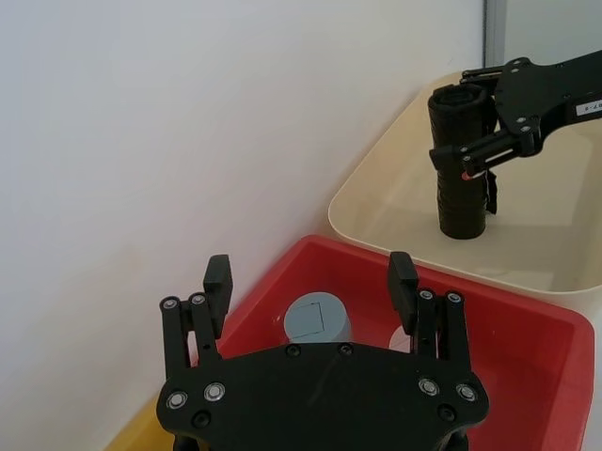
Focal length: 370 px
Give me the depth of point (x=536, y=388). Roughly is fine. Estimated at 27 centimeters.
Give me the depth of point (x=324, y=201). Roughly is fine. Estimated at 41 centimeters.
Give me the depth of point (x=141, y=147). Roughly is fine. Estimated at 24 centimeters.
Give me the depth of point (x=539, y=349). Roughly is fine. Estimated at 27 centimeters.
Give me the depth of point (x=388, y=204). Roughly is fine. Estimated at 48 centimeters.
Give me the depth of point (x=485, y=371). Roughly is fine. Estimated at 29 centimeters.
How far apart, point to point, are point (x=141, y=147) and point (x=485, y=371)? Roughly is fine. The distance is about 31 centimeters.
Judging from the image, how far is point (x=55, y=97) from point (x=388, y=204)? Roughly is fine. Approximately 38 centimeters.
